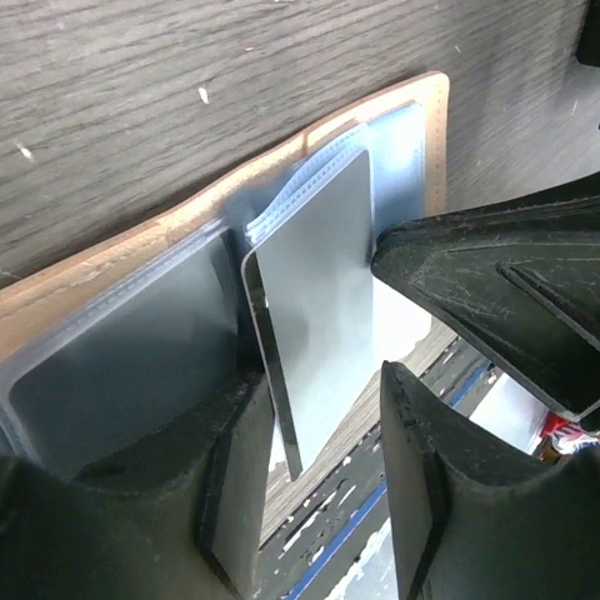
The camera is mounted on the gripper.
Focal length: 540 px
| the holder at pixel column 54, row 300 left or right of hand | left |
